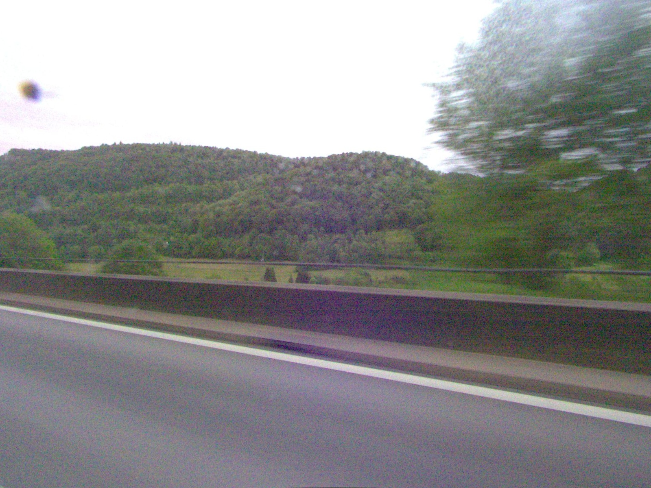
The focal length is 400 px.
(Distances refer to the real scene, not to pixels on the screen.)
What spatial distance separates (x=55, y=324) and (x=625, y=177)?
26.4 metres

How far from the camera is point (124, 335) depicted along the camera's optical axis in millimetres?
7247

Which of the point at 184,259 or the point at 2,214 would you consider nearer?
the point at 184,259

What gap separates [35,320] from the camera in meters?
8.83

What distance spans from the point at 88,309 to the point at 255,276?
463 centimetres

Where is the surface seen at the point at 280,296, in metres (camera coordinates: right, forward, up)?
(-0.81, 7.10, -0.90)

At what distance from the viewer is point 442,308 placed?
5.53 m

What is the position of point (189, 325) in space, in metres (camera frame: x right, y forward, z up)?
(-2.54, 7.48, -1.46)

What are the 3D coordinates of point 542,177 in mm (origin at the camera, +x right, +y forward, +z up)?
(9938, 18213, 2957)

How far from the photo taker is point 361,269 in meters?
6.55

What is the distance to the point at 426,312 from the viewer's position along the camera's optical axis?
5660 millimetres

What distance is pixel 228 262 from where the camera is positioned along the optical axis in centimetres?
805

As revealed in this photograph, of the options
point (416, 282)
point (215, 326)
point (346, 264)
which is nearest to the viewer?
point (346, 264)

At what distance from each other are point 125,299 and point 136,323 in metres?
1.78

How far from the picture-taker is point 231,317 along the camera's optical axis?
306 inches

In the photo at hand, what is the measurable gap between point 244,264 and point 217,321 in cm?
119

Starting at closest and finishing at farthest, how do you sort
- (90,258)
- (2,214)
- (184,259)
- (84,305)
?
(184,259)
(84,305)
(90,258)
(2,214)

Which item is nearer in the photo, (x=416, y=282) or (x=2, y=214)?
(x=416, y=282)

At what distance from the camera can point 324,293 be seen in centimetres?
660

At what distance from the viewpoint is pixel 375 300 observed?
20.0 ft

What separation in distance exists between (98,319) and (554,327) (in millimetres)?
8906

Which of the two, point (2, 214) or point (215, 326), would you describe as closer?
point (215, 326)

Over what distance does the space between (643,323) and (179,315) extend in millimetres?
7762
